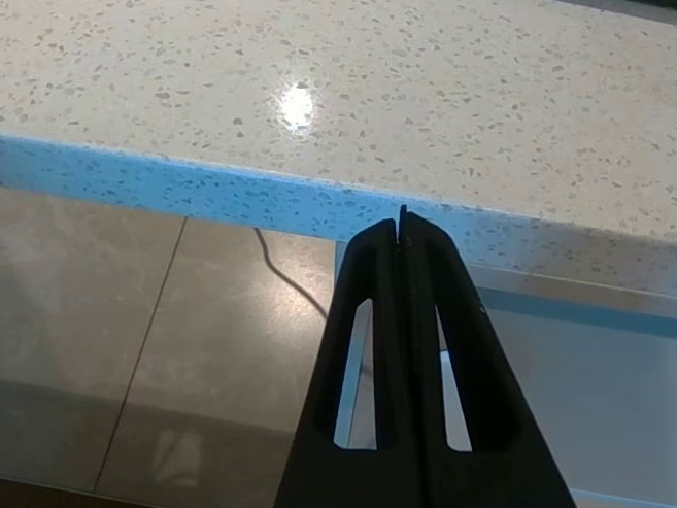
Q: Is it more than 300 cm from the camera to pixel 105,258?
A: no
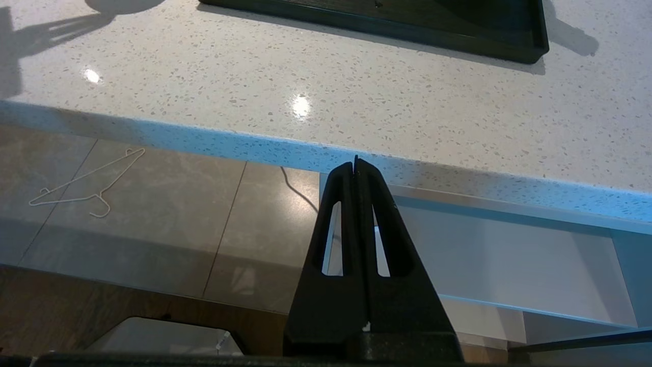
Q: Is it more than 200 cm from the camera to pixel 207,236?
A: no
